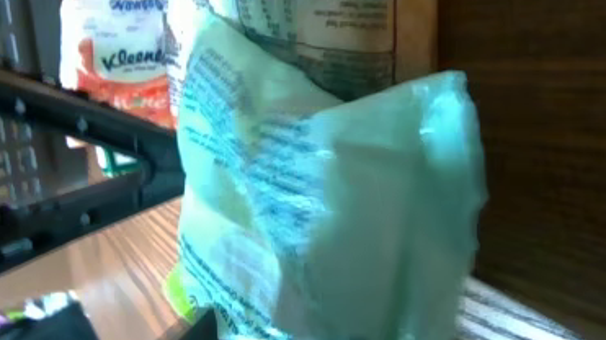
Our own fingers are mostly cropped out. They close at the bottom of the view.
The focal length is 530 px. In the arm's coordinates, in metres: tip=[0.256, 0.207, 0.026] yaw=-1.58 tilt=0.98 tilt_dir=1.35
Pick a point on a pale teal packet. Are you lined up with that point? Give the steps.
Pale teal packet: at (335, 188)
Spot straight below the gripper: (317, 332)
Gap right in the image: about 0.007 m
Gap up in the image: about 0.030 m
Image right, in the arm's axes = (cos(yaw), sin(yaw)) = (cos(-1.58), sin(-1.58)) = (-0.009, -1.000)
Image up, in the arm's axes = (-sin(yaw), cos(yaw)) = (1.000, -0.009)
Move = gap right * image right + gap up * image up = 0.007 * (-0.009, -1.000) + 0.030 * (1.000, -0.009) = (0.030, -0.007) m
Target = tip + move = (0.256, 0.207) + (0.030, -0.007) = (0.286, 0.200) m
Length of the move = sqrt(0.030^2 + (-0.007)^2) = 0.031 m
Lined up (within 0.02 m)? 0.031 >= 0.02, so no
